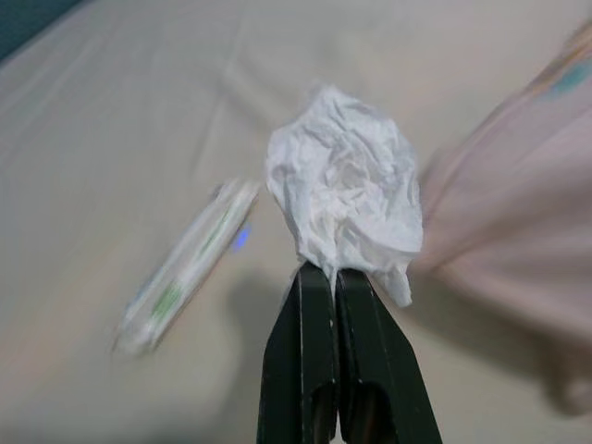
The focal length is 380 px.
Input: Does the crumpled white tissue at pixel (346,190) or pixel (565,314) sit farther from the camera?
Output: Of the two, the crumpled white tissue at pixel (346,190) and pixel (565,314), the farther is pixel (565,314).
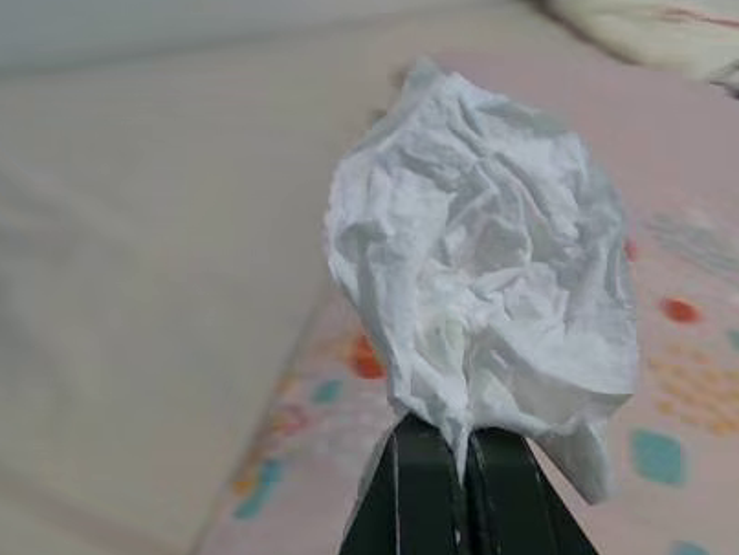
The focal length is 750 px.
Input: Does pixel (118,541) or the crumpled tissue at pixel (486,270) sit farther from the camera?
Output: Of the two, pixel (118,541) and the crumpled tissue at pixel (486,270), the farther is pixel (118,541).
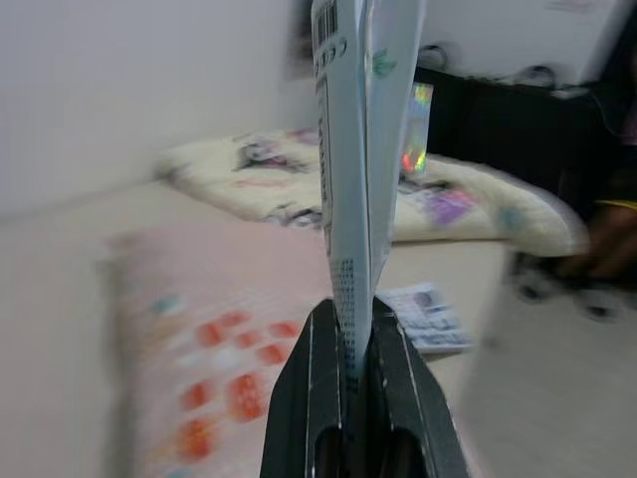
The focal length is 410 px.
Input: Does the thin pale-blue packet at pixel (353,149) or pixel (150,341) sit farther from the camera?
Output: Of the two, the thin pale-blue packet at pixel (353,149) and pixel (150,341), the farther is pixel (150,341).
